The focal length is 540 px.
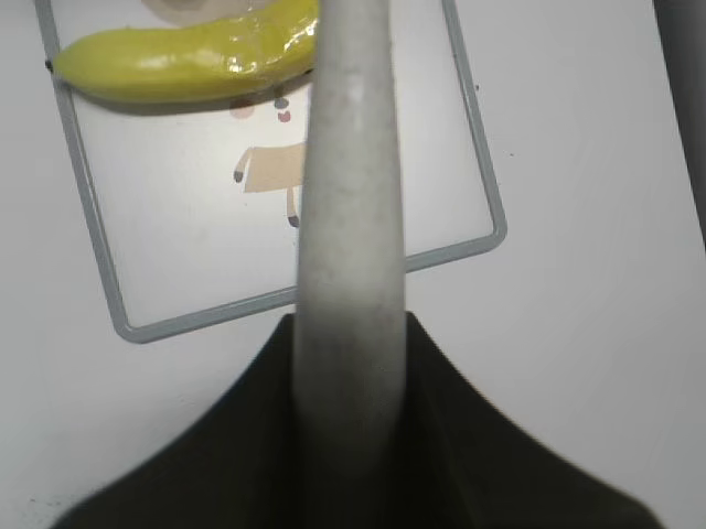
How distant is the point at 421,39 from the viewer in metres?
0.304

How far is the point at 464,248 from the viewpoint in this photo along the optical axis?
30.4cm

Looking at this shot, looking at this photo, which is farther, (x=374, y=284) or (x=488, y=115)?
(x=488, y=115)

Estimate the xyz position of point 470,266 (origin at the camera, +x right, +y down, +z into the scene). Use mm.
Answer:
(66, 13, 310)

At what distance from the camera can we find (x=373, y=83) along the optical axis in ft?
0.291

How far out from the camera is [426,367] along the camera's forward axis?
0.305 feet

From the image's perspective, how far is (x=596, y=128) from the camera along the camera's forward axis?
12.39 inches

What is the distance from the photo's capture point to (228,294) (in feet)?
0.963

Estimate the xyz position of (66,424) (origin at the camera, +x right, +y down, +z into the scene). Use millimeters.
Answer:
(-154, 96, 291)

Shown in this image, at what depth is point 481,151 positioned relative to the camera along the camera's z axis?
0.305 m

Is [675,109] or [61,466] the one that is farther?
[675,109]

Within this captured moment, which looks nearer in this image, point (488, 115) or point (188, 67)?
point (188, 67)

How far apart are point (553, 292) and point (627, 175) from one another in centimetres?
8.1

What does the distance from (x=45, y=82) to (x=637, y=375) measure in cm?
36.7

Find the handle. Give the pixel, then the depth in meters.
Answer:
[348,198], 0.086 meters

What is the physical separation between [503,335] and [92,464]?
9.27 inches

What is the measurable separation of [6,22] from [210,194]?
142 mm

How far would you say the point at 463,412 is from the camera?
79 millimetres
